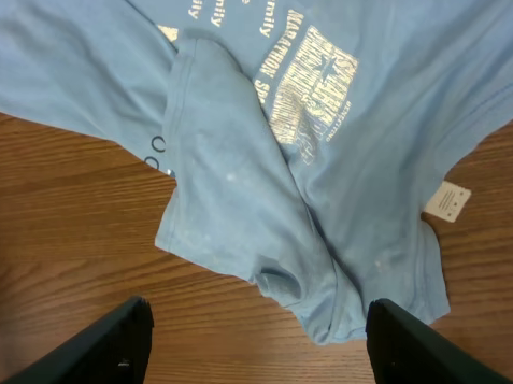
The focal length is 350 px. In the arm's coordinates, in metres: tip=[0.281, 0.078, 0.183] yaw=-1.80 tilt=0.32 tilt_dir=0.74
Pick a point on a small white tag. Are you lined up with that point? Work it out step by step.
Small white tag: pixel (450, 199)
Where the gripper would land: (325, 174)
Gap right in the image: about 0.091 m
Gap up in the image: about -0.013 m
Image right, in the arm's axes = (cos(yaw), sin(yaw)) = (cos(-1.80), sin(-1.80)) = (-0.227, -0.974)
Image up, in the arm's axes = (-sin(yaw), cos(yaw)) = (0.974, -0.227)
Move = gap right * image right + gap up * image up = 0.091 * (-0.227, -0.974) + (-0.013) * (0.974, -0.227) = (-0.033, -0.086) m
Goal = tip + move = (0.281, 0.078) + (-0.033, -0.086) = (0.248, -0.008) m
Distance to move = sqrt((-0.033)^2 + (-0.086)^2) = 0.092 m
Lined up (within 0.02 m)? 0.092 >= 0.02, so no
